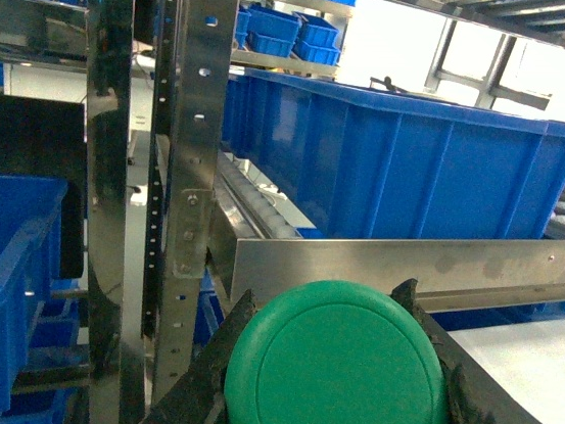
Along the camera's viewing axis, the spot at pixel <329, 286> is 7.1 centimetres out.
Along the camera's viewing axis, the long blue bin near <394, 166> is 41.1 centimetres out.
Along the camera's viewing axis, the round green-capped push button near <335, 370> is 6.7 centimetres out.
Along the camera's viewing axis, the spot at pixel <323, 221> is 44.2 centimetres out.
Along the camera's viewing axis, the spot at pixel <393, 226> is 44.2 centimetres out.
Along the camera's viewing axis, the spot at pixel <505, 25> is 121.7 centimetres out.
